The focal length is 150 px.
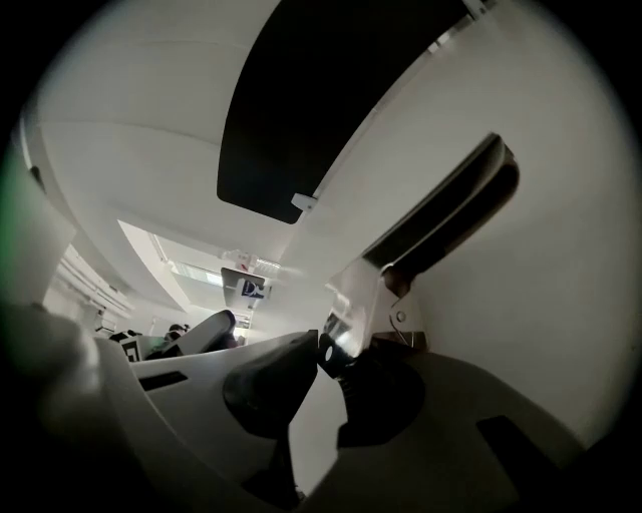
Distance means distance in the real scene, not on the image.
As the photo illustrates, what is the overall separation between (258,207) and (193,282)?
1569 millimetres

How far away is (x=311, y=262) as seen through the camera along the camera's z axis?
31.1cm

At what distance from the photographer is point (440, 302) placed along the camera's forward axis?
0.086 metres

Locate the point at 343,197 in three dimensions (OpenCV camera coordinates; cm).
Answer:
(3.7, -10.2, 26.1)

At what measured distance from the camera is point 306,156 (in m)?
0.297

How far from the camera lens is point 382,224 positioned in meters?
0.156

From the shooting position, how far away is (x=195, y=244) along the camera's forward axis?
65.2 centimetres

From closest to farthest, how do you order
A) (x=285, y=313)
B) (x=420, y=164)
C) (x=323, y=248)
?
(x=420, y=164) < (x=323, y=248) < (x=285, y=313)

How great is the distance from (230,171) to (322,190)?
0.239 m

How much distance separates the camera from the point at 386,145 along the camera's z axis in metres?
0.183

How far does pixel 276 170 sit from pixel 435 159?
0.319m

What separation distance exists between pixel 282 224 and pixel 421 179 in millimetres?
509

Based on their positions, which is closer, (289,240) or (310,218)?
(310,218)

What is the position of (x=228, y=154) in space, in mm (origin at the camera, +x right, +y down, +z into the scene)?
(-214, -227, 274)

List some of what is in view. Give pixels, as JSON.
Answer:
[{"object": "black blade", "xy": [452, 210]}, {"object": "black upright panel", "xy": [302, 110]}]

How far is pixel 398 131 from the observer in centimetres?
16.5

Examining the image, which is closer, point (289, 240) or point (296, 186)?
point (296, 186)

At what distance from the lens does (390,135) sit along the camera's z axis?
180 mm
